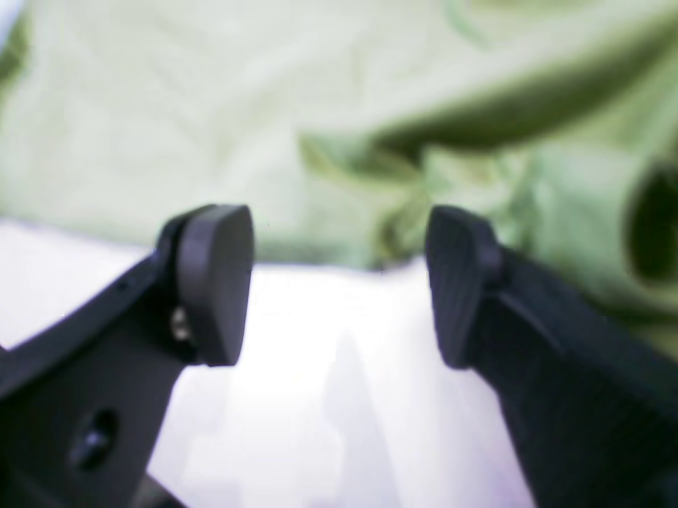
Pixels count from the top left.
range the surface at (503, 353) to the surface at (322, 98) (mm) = 190
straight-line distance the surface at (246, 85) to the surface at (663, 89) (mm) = 218
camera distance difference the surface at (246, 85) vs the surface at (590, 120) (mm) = 64
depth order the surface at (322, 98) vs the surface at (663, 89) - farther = surface at (322, 98)
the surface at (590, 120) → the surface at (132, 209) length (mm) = 263
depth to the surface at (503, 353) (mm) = 75
